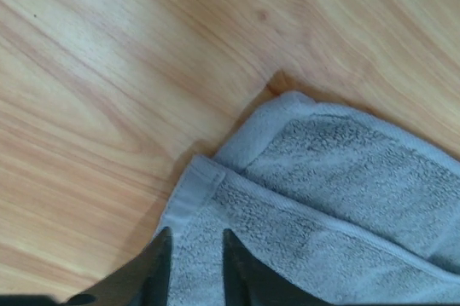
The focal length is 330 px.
[request] Is the separation between the grey towel at (393, 192) and the tool tip below 6 centimetres?
[reply] no
